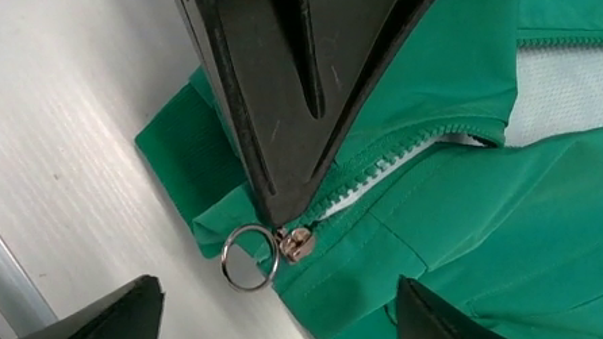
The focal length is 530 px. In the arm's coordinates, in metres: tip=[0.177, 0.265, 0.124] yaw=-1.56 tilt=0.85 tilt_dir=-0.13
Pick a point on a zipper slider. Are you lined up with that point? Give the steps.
Zipper slider: at (296, 243)
Where the gripper would land if lowered vertically: (269, 279)
Gap right in the picture ≈ 0.008 m
Gap up in the picture ≈ 0.012 m
Picture right, in the arm's axes = (cos(yaw), sin(yaw)) = (cos(-1.56), sin(-1.56)) = (0.011, -1.000)
Picture up, in the arm's axes = (-sin(yaw), cos(yaw)) = (1.000, 0.011)
Move = gap right × picture right + gap up × picture up = 0.008 × (0.011, -1.000) + 0.012 × (1.000, 0.011) = (0.012, -0.008) m
New position = tip + move = (0.177, 0.265) + (0.012, -0.008) = (0.189, 0.257) m
Distance to move = √(0.012² + (-0.008)²) = 0.014 m
Lined up (within 0.02 m)? 0.014 < 0.02, so yes
